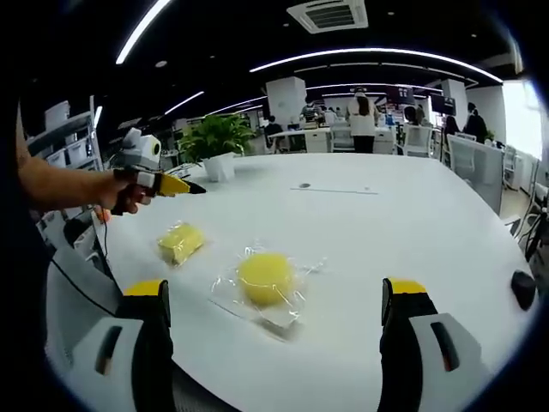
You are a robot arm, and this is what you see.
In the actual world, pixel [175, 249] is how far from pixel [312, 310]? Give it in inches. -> 11.3
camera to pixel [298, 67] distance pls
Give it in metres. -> 4.237
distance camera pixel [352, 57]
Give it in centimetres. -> 328.4
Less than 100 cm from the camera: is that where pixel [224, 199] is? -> Yes.
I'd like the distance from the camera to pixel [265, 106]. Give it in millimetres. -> 5568
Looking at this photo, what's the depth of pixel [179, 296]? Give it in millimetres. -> 253
